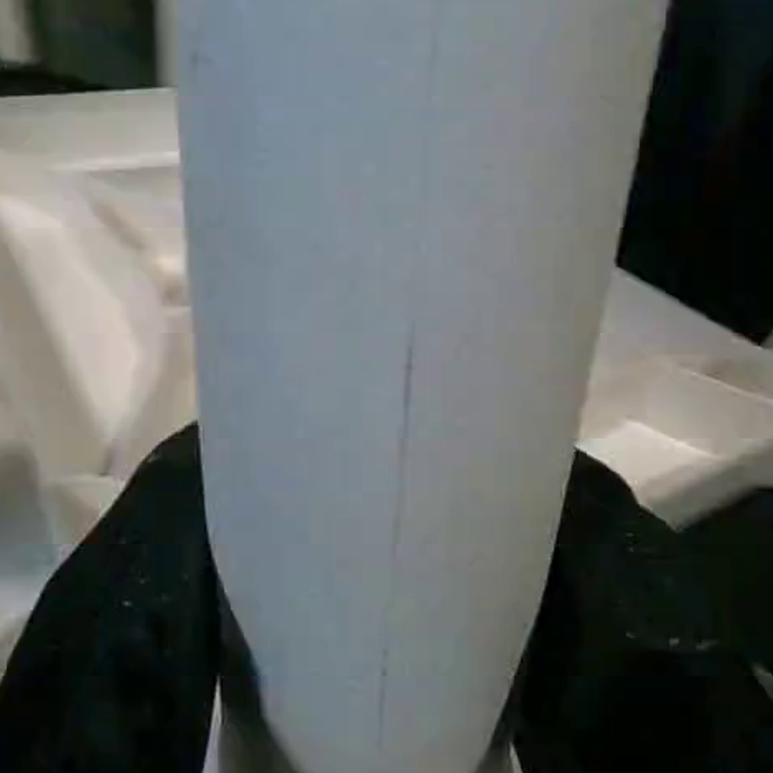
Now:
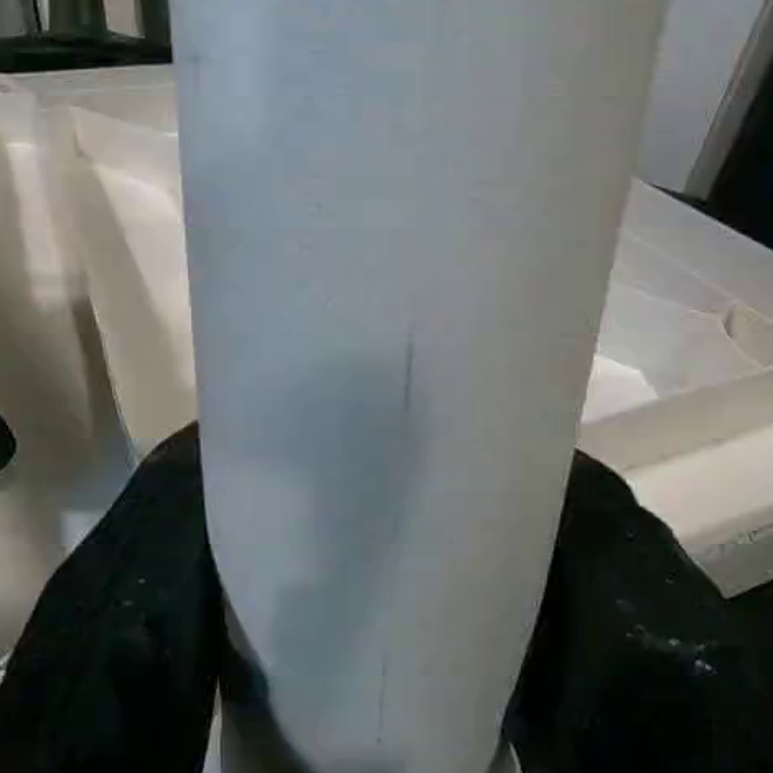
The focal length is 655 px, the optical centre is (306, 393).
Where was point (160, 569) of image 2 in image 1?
on the gripper
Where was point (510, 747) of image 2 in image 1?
on the gripper
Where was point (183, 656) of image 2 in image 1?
on the gripper
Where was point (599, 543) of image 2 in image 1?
on the gripper
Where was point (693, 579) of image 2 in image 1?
on the gripper
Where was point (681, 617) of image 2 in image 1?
on the gripper
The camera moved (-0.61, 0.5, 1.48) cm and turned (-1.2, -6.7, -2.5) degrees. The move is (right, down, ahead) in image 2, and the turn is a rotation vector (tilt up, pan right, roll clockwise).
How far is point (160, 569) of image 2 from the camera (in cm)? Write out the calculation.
Same point in image 1: it moves with the camera, so can't triangulate
Depth ≈ 6.2 cm
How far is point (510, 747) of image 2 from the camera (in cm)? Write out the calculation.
Same point in image 1: it moves with the camera, so can't triangulate
Depth ≈ 7.7 cm
